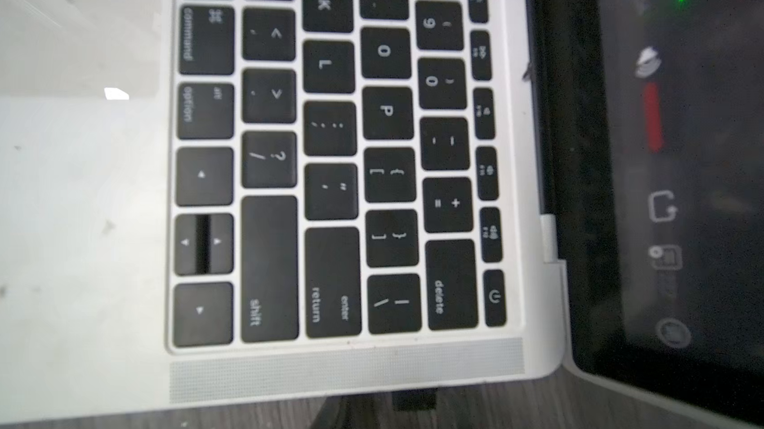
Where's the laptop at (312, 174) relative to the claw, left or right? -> left
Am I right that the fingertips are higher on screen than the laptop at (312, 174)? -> no
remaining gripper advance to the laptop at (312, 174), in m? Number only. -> 0.025
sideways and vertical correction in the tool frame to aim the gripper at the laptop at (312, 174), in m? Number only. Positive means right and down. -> (-0.026, -0.062)
